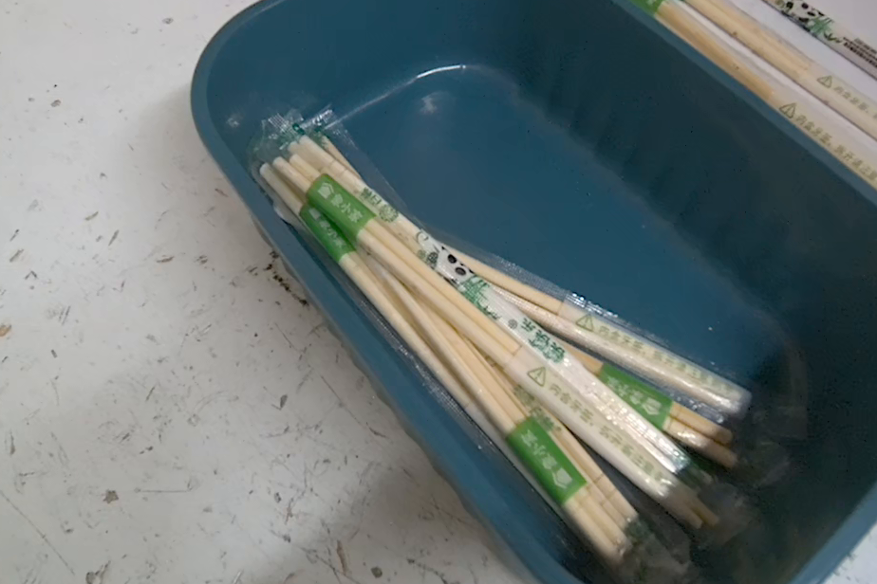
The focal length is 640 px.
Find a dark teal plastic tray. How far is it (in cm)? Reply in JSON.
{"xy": [501, 83], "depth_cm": 30.7}
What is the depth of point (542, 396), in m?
0.226
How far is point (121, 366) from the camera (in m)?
0.240
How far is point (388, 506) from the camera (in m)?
0.218
